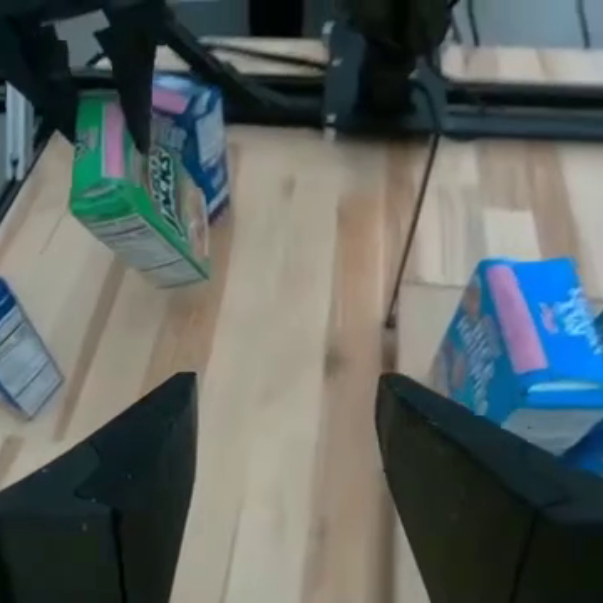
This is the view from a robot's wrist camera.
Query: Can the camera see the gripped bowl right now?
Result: No.
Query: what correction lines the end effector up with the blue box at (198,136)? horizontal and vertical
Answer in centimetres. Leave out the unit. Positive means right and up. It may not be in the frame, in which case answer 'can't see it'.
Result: [-4.2, 2.9]
